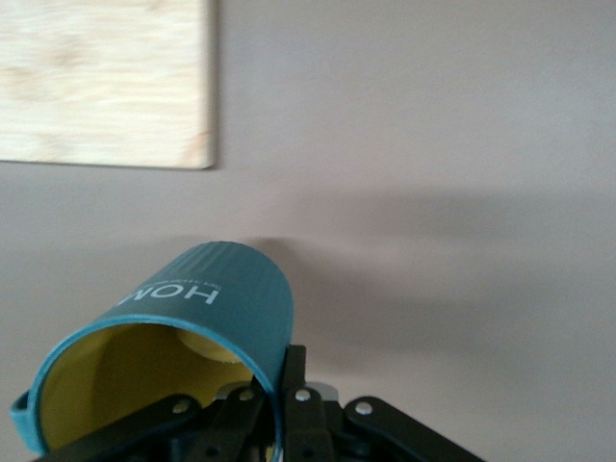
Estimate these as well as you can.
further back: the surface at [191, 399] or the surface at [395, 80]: surface at [395, 80]
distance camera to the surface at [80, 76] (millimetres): 219
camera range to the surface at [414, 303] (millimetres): 254
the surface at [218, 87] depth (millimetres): 232
